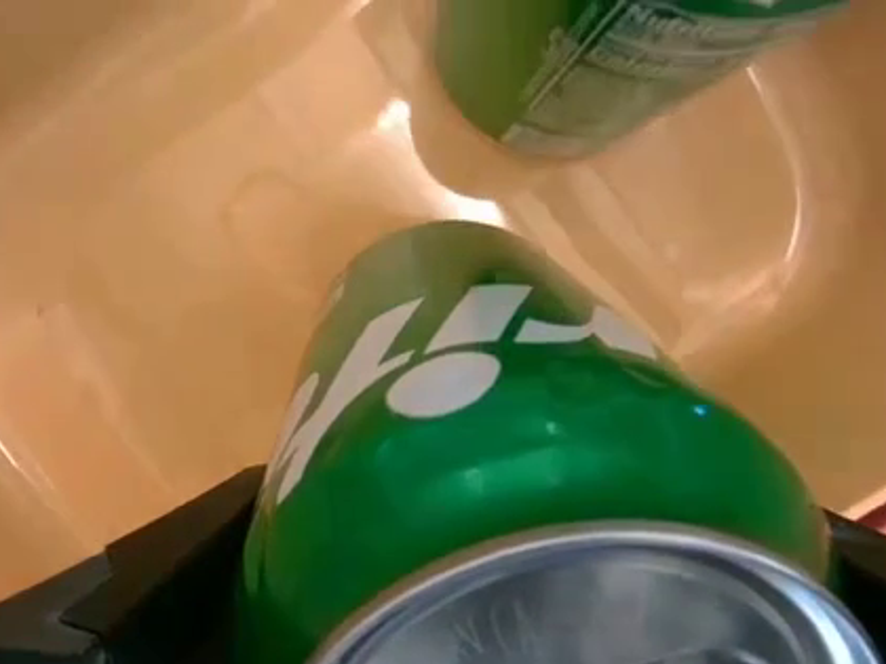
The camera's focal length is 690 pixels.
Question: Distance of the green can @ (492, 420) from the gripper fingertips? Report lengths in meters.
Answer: 0.038 meters.

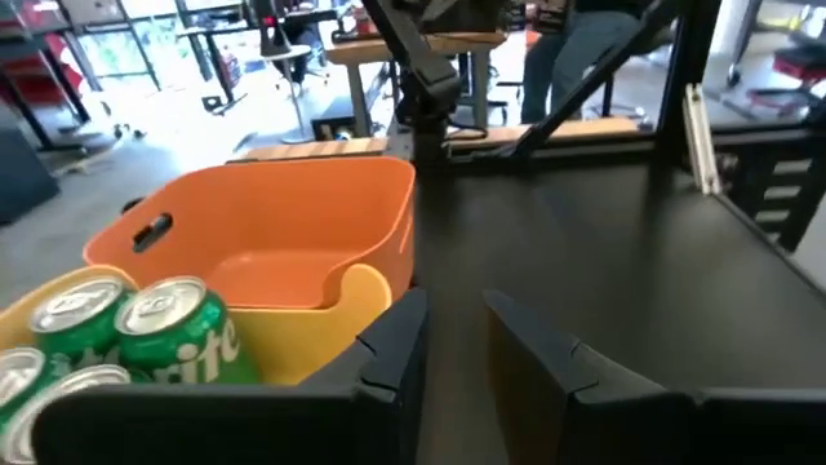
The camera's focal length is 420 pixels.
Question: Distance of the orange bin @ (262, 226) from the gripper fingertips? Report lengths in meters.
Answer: 0.447 meters.

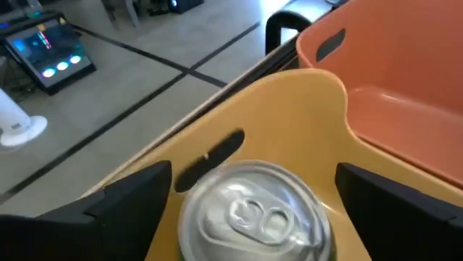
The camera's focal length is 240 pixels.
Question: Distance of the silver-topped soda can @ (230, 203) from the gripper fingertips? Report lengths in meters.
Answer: 0.021 meters.

